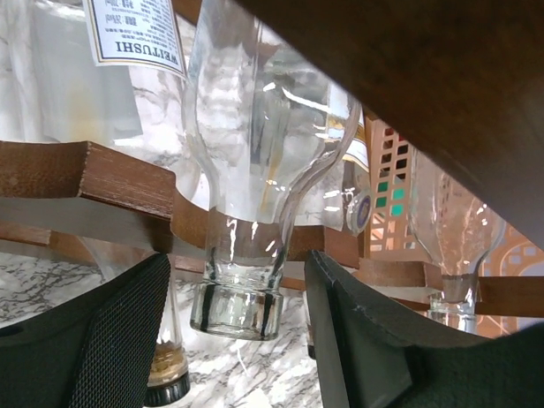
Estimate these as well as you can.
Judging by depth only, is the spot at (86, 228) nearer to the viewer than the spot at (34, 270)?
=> yes
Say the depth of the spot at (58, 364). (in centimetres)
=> 6.2
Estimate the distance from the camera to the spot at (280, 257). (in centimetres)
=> 12.8
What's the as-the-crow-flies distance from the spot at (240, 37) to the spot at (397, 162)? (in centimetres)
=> 38.7
